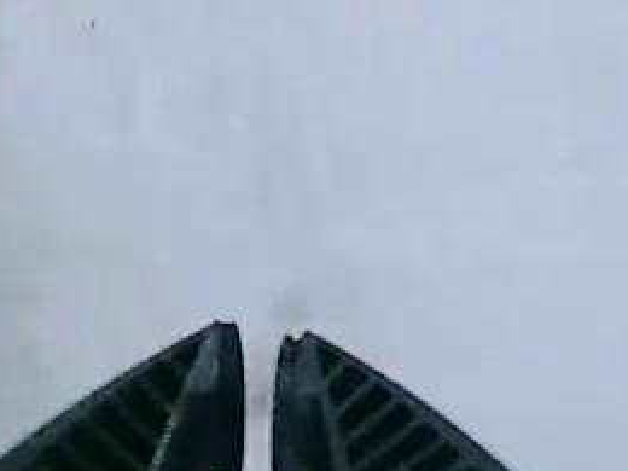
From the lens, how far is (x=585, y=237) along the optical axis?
0.770 ft

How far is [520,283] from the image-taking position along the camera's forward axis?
23.1 centimetres

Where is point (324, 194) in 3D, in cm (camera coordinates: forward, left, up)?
(23.3, -0.2, 0.9)

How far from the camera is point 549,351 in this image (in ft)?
0.747

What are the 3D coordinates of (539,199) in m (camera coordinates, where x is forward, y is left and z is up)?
(0.236, -0.049, 0.008)

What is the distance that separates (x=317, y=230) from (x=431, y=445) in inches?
4.70

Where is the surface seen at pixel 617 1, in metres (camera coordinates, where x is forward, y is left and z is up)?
(0.250, -0.070, 0.054)

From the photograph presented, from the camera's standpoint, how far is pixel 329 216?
23.1 centimetres

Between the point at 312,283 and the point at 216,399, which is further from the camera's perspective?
the point at 312,283

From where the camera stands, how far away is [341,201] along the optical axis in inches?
9.15

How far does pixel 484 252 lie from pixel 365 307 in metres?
0.029

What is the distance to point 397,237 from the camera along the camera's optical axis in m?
0.231

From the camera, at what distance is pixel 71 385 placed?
0.218m

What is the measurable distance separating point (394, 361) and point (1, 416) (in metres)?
0.080

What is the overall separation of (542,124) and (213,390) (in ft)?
0.450

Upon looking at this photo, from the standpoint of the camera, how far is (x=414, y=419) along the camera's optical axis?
0.118 meters

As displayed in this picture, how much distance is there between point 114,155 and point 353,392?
0.397ft

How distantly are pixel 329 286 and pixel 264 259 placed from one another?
0.048ft

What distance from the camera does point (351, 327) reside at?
0.739 feet

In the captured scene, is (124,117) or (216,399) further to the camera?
(124,117)
